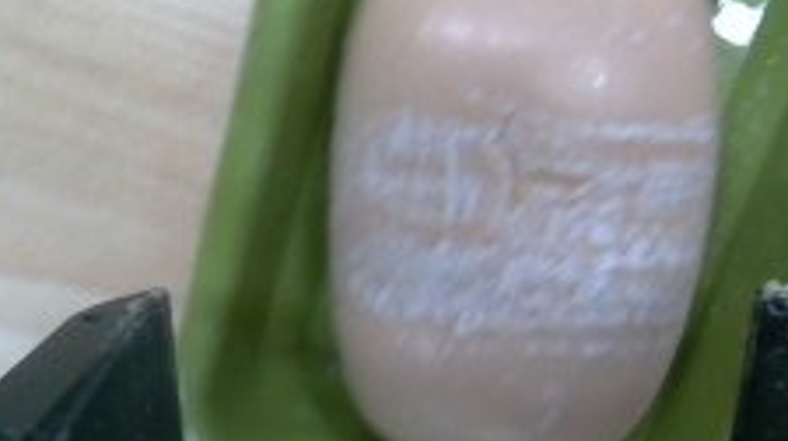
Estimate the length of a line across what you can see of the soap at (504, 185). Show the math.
Actual size ~ 5.2 cm
Edges: (330, 185), (712, 185)
Apparent size = 712 - 330 = 382 px
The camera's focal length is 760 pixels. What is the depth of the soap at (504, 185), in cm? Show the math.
Depth = focal length * actual size / apparent size = 760 * 5.2 / 382 = 10.3 cm
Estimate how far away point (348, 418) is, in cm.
13.8
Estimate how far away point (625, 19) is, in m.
0.103
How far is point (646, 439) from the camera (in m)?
0.138
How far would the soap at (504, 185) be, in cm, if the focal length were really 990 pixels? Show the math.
Depth = focal length * actual size / apparent size = 990 * 5.2 / 382 = 13.5 cm
